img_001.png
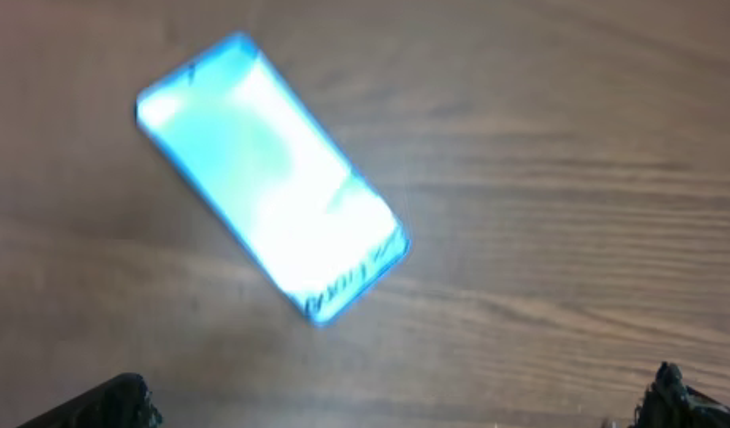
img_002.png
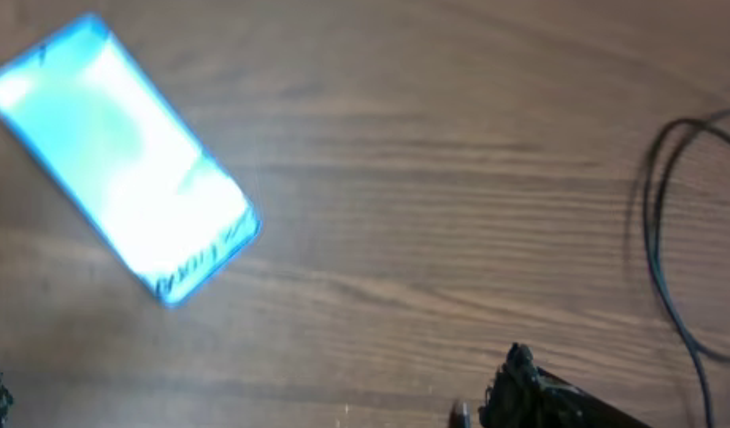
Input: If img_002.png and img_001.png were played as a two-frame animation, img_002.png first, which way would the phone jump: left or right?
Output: Right
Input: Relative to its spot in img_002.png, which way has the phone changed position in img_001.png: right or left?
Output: Right
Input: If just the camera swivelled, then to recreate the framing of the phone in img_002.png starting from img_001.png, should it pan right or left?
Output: Right
